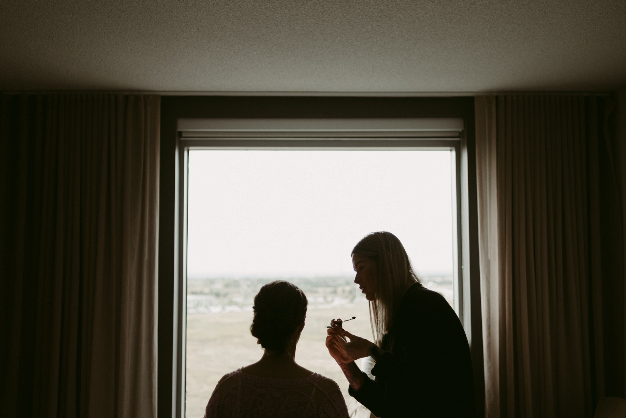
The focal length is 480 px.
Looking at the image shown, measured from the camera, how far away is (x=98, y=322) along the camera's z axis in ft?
9.40

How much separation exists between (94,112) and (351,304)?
81.2 inches

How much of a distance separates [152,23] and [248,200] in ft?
4.49

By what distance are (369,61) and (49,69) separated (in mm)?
1775

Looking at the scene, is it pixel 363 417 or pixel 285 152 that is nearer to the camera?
pixel 363 417

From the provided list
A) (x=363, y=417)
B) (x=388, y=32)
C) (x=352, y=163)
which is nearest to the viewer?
(x=388, y=32)

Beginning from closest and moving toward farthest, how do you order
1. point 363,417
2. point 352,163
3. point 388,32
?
point 388,32 < point 363,417 < point 352,163

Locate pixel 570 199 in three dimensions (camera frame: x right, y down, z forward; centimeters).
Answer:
(161, -6, 300)

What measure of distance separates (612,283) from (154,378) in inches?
114

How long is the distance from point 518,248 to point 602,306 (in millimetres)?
651

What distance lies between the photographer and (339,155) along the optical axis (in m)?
3.29

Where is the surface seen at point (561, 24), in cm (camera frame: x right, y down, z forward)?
(112, -83, 217)

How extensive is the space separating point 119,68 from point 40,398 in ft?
6.54

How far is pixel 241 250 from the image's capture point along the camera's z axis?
3.22m

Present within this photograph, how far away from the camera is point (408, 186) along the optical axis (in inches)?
129

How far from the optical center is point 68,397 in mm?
2797

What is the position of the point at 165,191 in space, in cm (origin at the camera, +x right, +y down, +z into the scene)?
(-96, -11, 311)

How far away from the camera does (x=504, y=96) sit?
3073 mm

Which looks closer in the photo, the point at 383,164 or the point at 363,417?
the point at 363,417

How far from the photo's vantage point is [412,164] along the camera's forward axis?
329cm

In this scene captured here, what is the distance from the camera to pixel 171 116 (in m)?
3.15

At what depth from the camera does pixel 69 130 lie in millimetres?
3013
